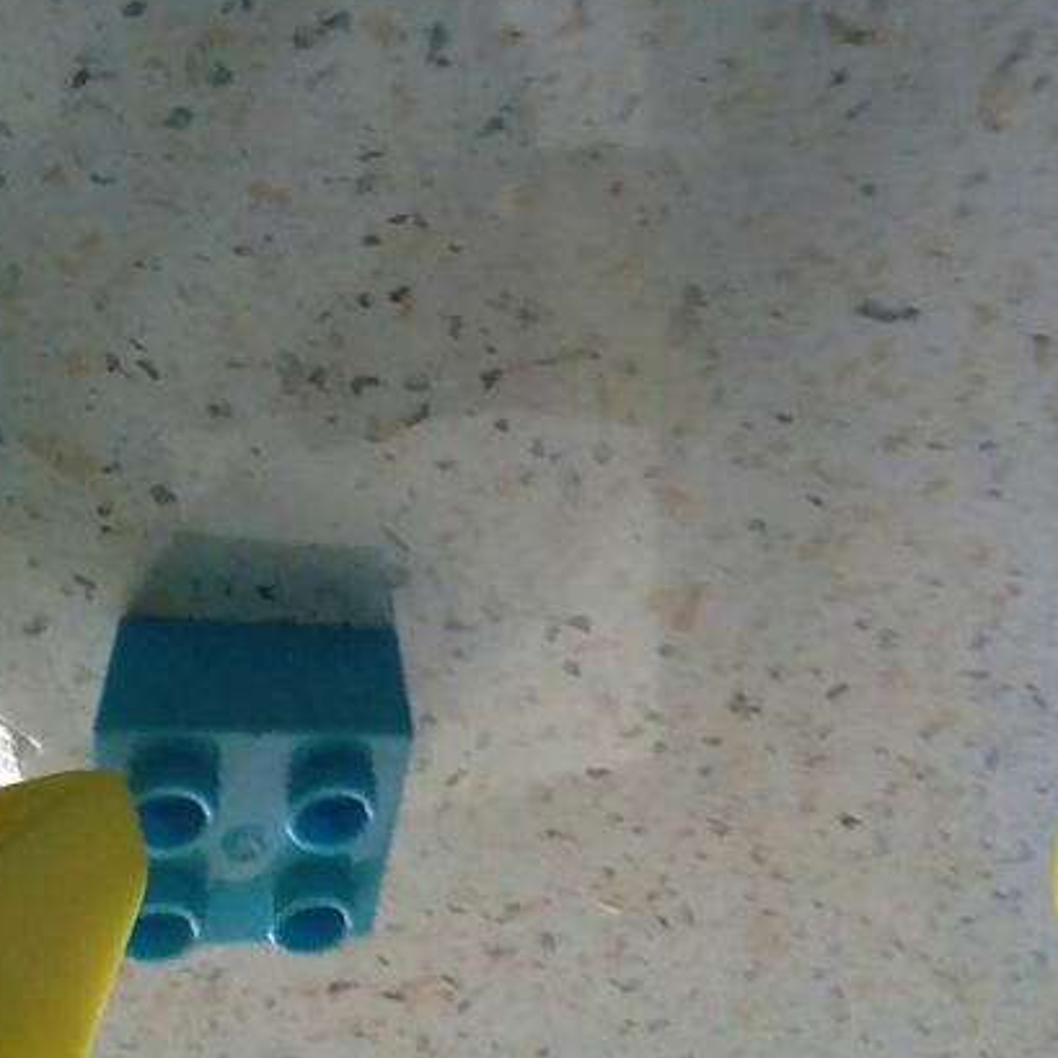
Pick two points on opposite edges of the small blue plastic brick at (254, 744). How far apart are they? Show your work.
True span ≈ 3.5 cm
Edges: (254, 624), (254, 940)
Span in pixels = 940 − 624 = 316 px
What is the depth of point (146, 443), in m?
0.104
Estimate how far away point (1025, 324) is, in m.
0.125
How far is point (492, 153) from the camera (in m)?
0.100
